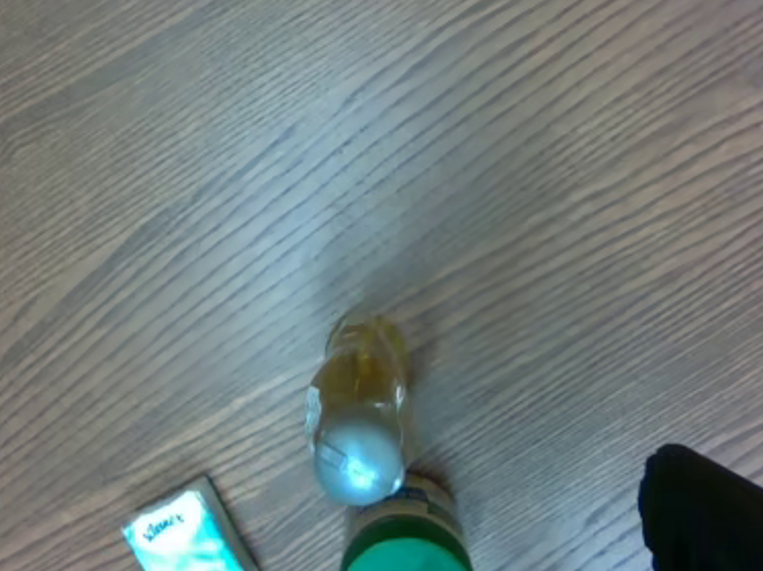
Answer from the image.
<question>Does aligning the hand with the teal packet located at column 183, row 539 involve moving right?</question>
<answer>no</answer>
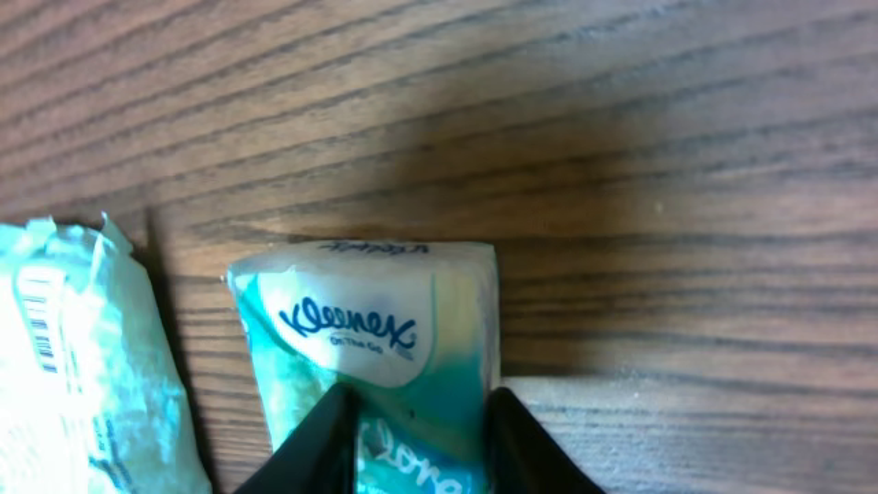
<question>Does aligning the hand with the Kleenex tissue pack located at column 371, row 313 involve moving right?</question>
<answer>no</answer>
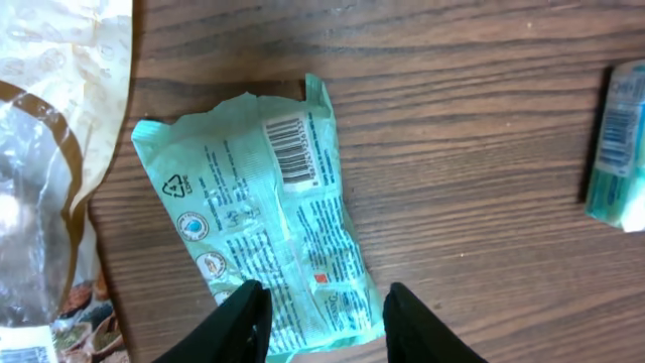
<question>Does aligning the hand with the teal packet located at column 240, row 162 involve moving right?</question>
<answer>no</answer>
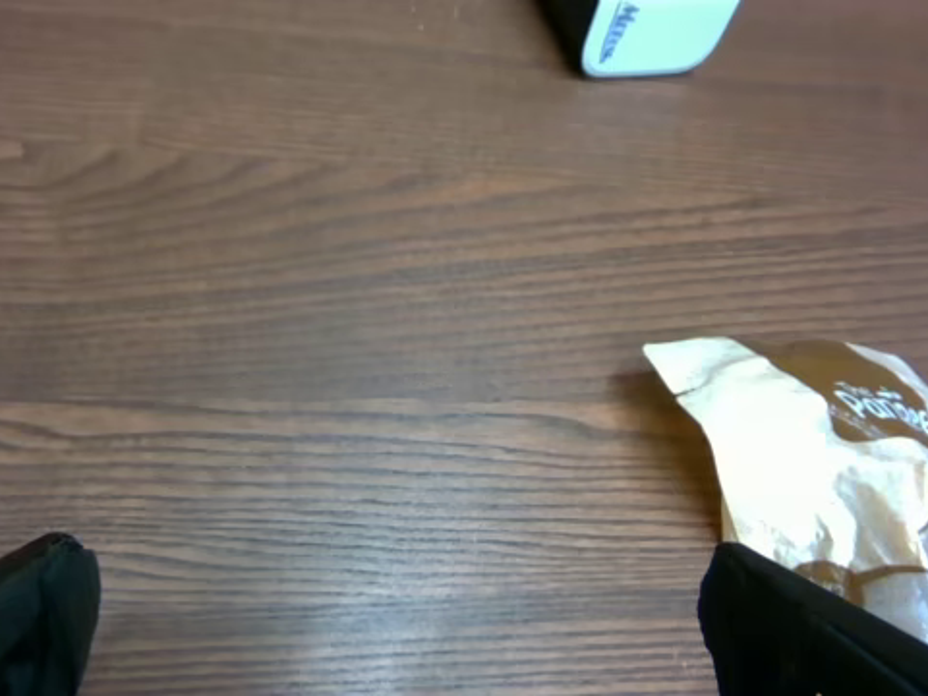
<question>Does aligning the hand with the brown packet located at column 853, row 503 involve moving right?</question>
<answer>yes</answer>
